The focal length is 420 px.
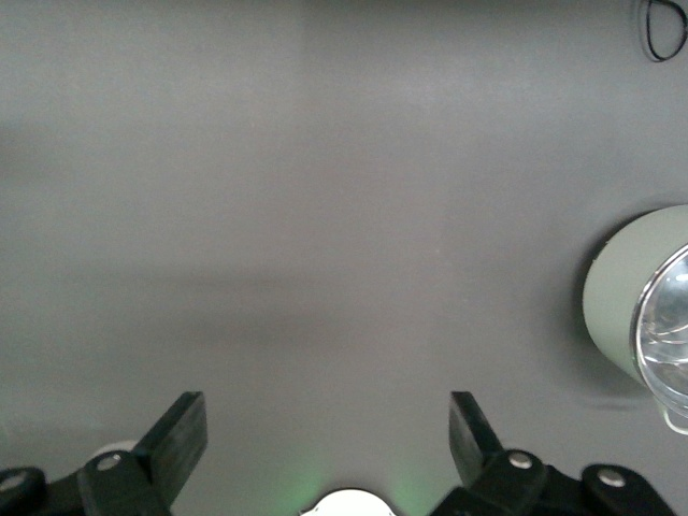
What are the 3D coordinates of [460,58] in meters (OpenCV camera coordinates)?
(0.148, -0.261, 0.537)

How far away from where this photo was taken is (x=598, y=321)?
1.816 ft

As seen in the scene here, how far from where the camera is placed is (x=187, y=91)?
0.56 metres

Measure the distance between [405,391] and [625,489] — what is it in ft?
1.92

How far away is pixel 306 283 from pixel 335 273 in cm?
4.6

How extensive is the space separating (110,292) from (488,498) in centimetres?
68.0

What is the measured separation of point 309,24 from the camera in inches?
21.15

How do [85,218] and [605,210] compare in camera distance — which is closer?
[605,210]

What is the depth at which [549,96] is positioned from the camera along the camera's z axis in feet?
1.78

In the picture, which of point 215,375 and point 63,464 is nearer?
point 215,375

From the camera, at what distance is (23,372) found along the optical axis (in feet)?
2.24

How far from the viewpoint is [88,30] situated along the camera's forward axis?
552 millimetres

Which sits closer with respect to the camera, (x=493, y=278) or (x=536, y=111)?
(x=536, y=111)

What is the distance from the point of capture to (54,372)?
2.228ft

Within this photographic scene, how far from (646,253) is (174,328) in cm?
66.0

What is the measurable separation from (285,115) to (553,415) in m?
0.61

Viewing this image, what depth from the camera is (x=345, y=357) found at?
25.39 inches

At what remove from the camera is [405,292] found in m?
0.61

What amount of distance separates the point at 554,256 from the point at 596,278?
6.1 centimetres

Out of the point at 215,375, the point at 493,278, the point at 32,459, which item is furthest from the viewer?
the point at 32,459

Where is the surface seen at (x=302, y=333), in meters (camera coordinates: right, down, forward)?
(-0.068, 0.114, 0.639)

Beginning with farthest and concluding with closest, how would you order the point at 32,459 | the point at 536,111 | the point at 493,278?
the point at 32,459, the point at 493,278, the point at 536,111

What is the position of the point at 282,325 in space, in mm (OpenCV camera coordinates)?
(-99, 100, 638)
